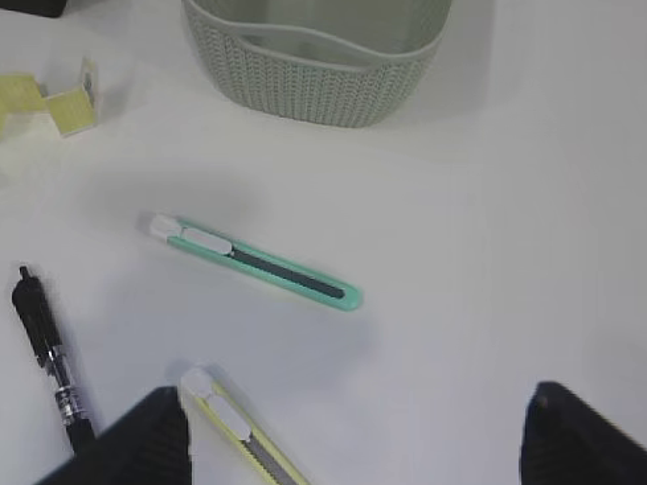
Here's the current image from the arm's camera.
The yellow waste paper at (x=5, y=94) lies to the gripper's left.
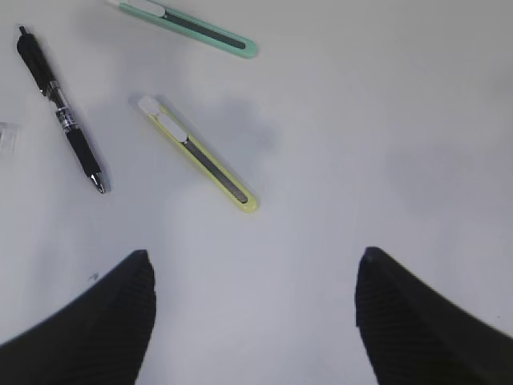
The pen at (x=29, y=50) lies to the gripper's left.
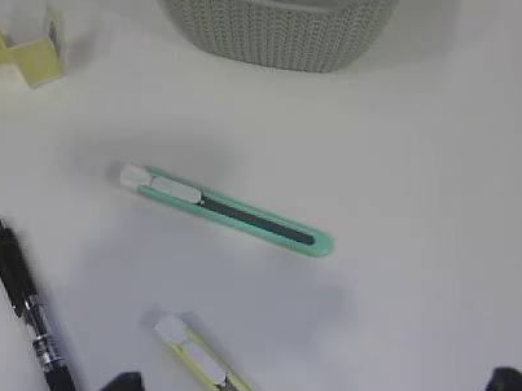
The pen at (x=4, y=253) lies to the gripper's left.
